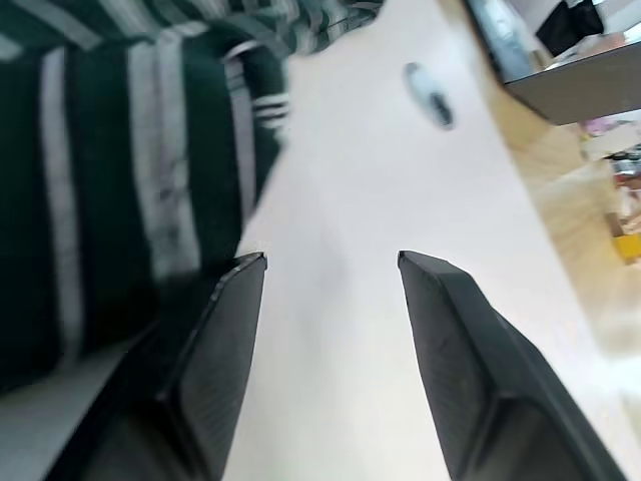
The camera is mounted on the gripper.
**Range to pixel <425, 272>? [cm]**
Its depth is about 7.6 centimetres.

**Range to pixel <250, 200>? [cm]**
Its depth is about 9.8 centimetres.

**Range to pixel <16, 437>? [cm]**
Its depth is about 6.3 centimetres.

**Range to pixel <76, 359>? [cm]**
Its depth is about 6.9 centimetres.

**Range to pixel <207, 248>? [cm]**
Its depth is about 8.5 centimetres.

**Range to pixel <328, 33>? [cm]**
Its depth is about 18.0 centimetres.

